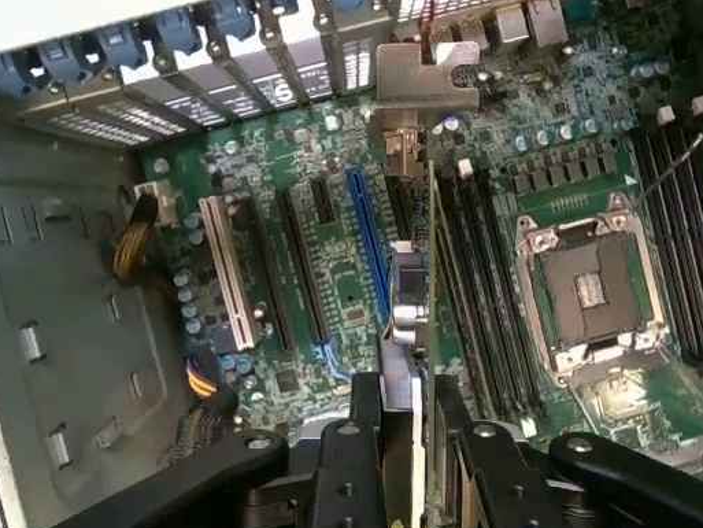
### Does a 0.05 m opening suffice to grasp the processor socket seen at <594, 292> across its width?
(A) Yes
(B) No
(B) No

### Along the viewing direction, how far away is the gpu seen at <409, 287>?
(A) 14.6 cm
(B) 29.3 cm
(A) 14.6 cm

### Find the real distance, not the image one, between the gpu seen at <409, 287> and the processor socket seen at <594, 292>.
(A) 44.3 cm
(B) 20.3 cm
(B) 20.3 cm

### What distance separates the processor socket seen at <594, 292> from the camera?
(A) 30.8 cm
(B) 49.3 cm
(A) 30.8 cm

